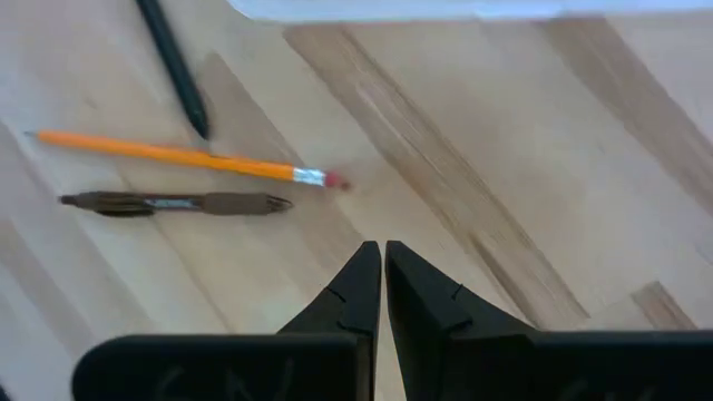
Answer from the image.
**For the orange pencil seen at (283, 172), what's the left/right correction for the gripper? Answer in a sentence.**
The left-right offset of the orange pencil with respect to the end effector is 4.5 cm to the left.

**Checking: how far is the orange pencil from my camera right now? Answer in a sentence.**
In this image, the depth of the orange pencil is roughly 17.1 cm.

